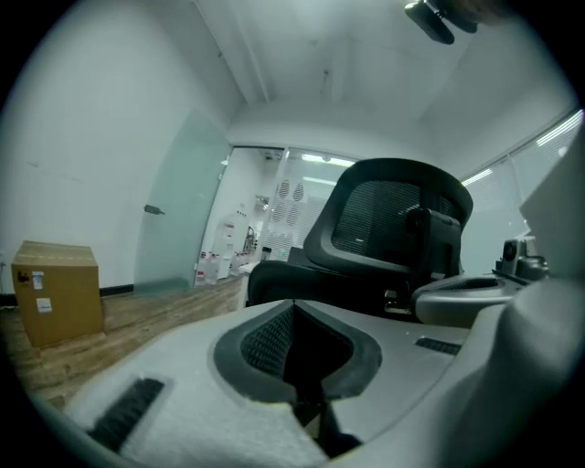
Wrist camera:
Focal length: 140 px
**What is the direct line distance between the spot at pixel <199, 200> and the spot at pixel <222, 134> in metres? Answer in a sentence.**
The real-world distance between the spot at pixel <199, 200> and the spot at pixel <222, 134> is approximately 1.08 m.

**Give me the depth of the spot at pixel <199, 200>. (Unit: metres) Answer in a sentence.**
The picture puts the spot at pixel <199, 200> at a depth of 1.69 m.

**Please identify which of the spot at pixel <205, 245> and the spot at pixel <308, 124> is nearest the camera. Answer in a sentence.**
Of the spot at pixel <205, 245> and the spot at pixel <308, 124>, the lower depth value goes to the spot at pixel <308, 124>.

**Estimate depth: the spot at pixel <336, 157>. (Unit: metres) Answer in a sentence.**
The spot at pixel <336, 157> lies at roughly 1.74 m from the camera.

